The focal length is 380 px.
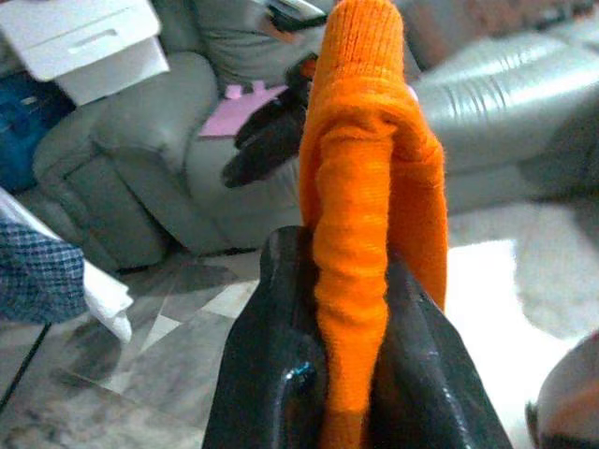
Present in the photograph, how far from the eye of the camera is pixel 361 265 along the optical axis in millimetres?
60

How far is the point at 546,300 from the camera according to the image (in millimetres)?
930

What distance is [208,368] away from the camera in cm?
100.5

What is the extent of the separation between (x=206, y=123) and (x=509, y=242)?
0.934 metres

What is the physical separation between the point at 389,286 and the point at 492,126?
1.013 meters

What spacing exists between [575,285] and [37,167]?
143.6 cm

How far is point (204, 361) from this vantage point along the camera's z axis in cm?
102.1

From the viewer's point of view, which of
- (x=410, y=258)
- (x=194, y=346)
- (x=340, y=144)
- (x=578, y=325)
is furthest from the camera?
(x=194, y=346)

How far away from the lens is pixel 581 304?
2.963ft

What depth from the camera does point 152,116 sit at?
3.254 ft

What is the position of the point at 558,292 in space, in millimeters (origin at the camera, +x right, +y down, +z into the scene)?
(646, 171, 937)

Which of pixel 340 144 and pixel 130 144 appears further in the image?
pixel 130 144

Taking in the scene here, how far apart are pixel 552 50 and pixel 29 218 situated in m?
1.348

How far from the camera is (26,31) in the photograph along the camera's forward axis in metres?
0.979

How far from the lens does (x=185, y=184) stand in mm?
1051

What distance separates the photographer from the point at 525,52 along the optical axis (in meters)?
1.036

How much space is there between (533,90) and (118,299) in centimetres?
113.2

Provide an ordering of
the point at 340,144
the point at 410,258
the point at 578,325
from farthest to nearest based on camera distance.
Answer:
1. the point at 578,325
2. the point at 410,258
3. the point at 340,144

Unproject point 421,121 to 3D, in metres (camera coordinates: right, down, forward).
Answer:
(0.022, -0.019, 0.069)

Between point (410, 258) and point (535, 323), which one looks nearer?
point (410, 258)

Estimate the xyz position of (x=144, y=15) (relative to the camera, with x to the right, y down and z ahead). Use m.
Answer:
(-0.444, -0.595, 1.068)

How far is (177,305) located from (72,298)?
45.0 centimetres

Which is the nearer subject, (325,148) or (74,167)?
(325,148)
